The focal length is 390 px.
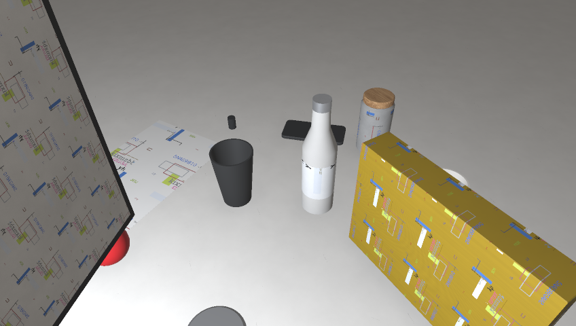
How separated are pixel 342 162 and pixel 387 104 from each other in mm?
156

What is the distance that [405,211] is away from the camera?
0.52 meters

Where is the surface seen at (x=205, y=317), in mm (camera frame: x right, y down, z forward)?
(-114, 213, 534)

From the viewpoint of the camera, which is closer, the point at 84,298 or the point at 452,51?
the point at 84,298

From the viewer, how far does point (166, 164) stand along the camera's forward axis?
0.83 m

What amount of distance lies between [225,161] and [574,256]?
62.1cm

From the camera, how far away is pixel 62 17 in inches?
59.82

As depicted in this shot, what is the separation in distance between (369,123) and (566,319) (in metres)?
0.45

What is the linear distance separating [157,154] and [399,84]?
2.209 ft

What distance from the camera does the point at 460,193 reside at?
465 mm

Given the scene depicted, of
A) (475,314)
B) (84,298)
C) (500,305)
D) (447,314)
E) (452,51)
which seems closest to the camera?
(500,305)

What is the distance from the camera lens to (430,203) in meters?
0.47

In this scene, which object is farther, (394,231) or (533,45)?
(533,45)

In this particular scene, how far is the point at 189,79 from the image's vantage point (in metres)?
1.13

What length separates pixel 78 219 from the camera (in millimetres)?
477

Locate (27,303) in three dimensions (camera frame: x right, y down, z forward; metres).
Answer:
(-0.280, 0.151, 0.415)

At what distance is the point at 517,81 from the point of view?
1091 millimetres
